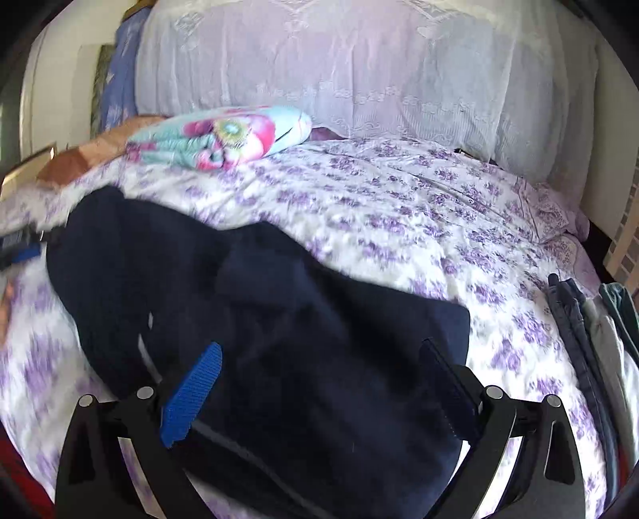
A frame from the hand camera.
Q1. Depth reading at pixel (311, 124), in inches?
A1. 28.4

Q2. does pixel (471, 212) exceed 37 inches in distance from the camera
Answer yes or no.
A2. no

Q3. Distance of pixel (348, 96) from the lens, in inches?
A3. 25.5

